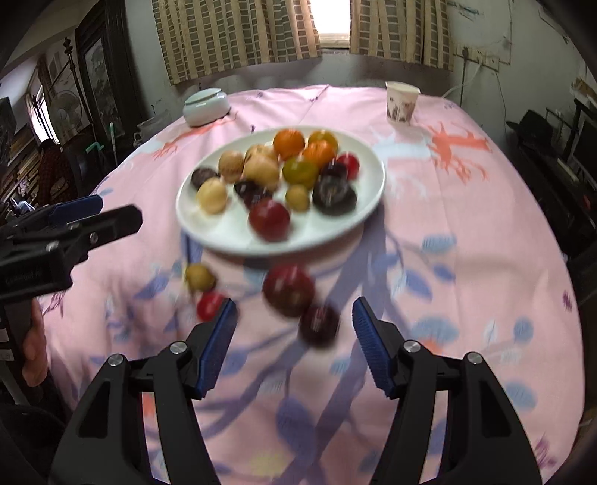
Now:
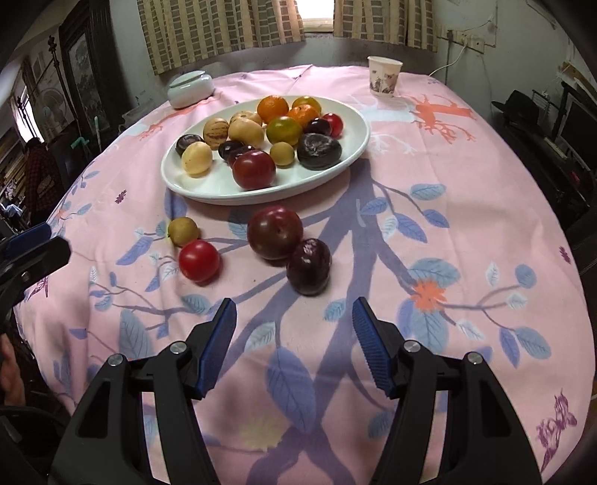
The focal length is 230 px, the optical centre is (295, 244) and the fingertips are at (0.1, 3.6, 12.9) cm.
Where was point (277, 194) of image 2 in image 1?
[292, 248]
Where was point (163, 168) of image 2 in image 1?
[178, 203]
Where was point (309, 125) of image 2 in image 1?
[325, 168]
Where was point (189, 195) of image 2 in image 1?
[204, 243]
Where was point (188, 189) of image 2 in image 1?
[203, 231]
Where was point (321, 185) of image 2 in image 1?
[335, 239]
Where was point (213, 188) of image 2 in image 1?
[228, 233]
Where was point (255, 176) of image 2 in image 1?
[270, 228]
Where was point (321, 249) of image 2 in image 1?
[331, 314]
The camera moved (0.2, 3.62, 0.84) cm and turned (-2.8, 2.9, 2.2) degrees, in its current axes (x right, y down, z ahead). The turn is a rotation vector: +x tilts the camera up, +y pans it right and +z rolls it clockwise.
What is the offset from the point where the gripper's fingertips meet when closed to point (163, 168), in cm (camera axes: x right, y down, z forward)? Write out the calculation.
Same point in image 1: (178, 203)
Lens distortion: too large to triangulate
Estimated depth ≈ 22.3 cm
Right of the camera ≈ -15.2 cm
Down from the camera ≈ -8.7 cm
From the fingertips = (right, down, depth) − fingertips = (-15.2, -8.7, 22.3) − (0.1, 3.6, 12.9) = (-15.3, -12.3, 9.4) cm
If I closed now, would that point be between the fingertips? no
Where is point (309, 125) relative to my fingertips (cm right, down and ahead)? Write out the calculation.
Same point in image 1: (325, 168)
Lens distortion: too large to triangulate
Estimated depth ≈ 23.6 cm
Right of the camera ≈ 1.5 cm
Down from the camera ≈ -13.5 cm
From the fingertips = (right, down, depth) − fingertips = (1.5, -13.5, 23.6) − (0.1, 3.6, 12.9) = (1.4, -17.1, 10.7) cm
If I closed now, would that point be between the fingertips? no
